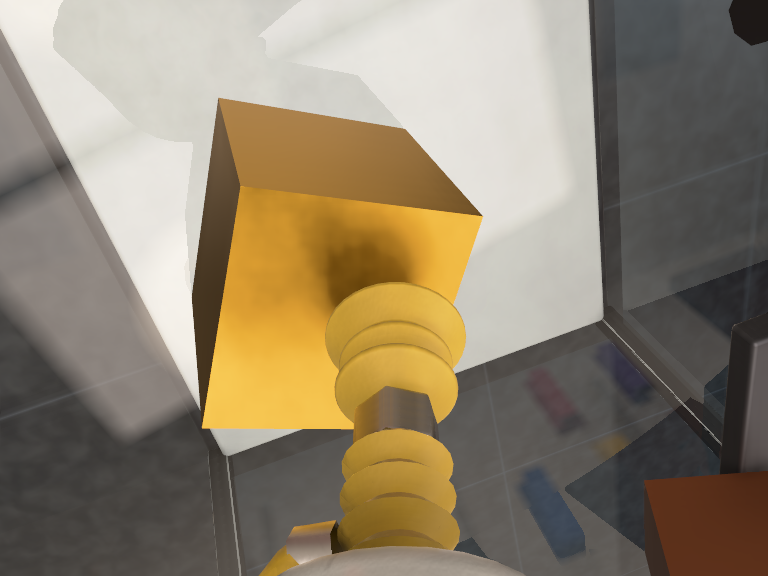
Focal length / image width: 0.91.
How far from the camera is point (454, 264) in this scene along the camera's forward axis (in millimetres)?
135

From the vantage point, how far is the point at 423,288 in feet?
0.385

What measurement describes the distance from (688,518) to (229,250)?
0.705ft

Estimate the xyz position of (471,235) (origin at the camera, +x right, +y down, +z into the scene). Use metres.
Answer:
(0.017, -0.010, 0.132)

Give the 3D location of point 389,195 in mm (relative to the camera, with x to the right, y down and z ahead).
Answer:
(1, -17, 128)

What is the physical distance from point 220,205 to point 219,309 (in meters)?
0.023

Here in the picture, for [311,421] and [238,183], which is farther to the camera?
[311,421]

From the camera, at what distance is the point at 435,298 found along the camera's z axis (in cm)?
11.8

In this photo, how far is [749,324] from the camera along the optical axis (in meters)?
0.238

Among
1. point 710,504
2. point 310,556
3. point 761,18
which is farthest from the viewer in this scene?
point 710,504

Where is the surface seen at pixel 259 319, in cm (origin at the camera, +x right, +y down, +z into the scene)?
(-2.3, 0.6, 12.9)

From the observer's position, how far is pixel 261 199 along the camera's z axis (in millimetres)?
117

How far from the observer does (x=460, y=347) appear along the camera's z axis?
124 millimetres

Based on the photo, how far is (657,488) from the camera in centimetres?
27.1

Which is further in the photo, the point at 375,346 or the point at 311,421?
the point at 311,421

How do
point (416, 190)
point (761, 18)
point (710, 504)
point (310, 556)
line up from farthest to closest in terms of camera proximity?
1. point (710, 504)
2. point (416, 190)
3. point (761, 18)
4. point (310, 556)

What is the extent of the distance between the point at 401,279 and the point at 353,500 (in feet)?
0.164

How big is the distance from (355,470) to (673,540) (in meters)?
0.199

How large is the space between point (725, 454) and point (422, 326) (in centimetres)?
21.3

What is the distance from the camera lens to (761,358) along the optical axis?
23.6cm

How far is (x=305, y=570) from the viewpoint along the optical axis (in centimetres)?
6.9

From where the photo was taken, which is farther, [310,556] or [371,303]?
[371,303]

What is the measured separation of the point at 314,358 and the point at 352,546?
2.05 inches
